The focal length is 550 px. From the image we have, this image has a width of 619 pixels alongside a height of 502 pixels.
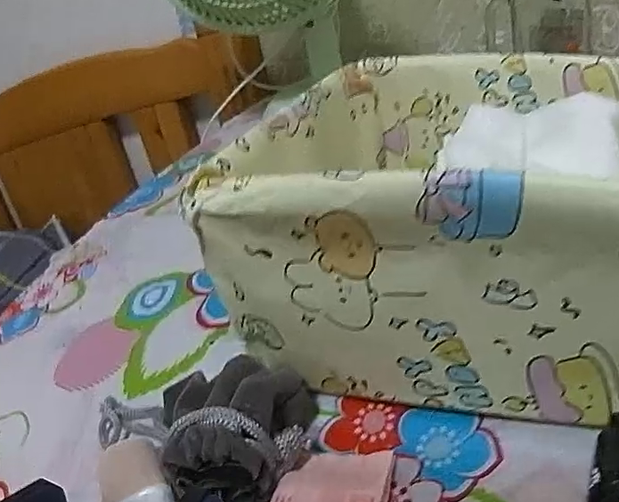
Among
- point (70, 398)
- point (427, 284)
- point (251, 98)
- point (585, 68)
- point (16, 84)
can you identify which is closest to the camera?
point (427, 284)

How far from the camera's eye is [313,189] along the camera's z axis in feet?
0.51

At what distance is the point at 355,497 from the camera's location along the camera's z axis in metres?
0.16

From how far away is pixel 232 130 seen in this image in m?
0.61

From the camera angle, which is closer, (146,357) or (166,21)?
(146,357)

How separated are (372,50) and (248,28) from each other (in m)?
0.22

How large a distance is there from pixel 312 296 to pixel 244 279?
0.080 feet

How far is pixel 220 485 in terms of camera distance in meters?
0.16

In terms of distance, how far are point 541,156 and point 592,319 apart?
0.10m

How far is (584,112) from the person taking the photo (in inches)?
8.53

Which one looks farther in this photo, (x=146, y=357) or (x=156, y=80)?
(x=156, y=80)

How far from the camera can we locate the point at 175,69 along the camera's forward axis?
738 millimetres

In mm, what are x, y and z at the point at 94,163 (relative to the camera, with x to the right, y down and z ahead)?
(-378, -162, 905)

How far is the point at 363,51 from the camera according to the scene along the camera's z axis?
2.174ft

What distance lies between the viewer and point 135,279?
35.6 cm

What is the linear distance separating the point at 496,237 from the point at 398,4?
1.837 ft

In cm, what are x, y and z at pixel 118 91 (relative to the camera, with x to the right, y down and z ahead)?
(-30.5, -25.4, 80.1)

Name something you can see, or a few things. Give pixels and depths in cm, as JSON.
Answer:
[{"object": "pale yellow fabric basket", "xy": [525, 289], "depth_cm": 14.6}, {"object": "wooden headboard", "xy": [79, 137], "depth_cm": 88.6}, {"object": "white folded cloth", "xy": [542, 137], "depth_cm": 22.3}]
